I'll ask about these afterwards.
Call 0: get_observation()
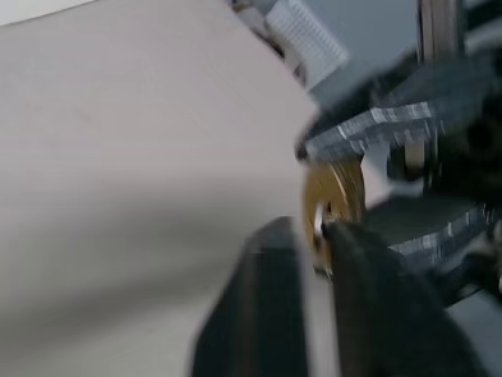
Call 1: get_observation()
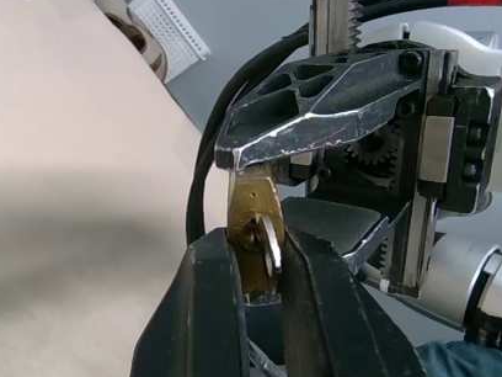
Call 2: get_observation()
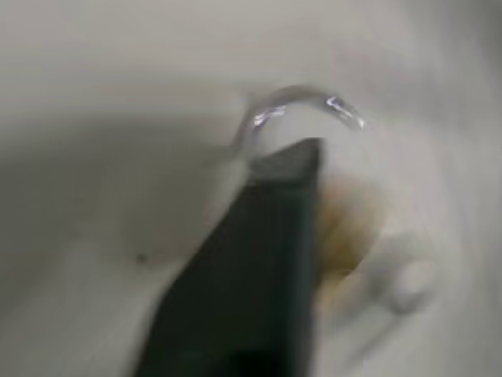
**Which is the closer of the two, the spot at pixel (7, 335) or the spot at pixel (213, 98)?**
the spot at pixel (7, 335)

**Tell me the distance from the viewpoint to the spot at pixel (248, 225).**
0.083 metres

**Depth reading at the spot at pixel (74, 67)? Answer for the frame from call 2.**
0.100 metres

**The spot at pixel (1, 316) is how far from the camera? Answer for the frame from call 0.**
0.207 metres

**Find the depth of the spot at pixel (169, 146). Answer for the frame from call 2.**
0.114 metres

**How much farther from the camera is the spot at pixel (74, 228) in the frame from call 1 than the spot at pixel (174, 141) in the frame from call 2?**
0.216 metres

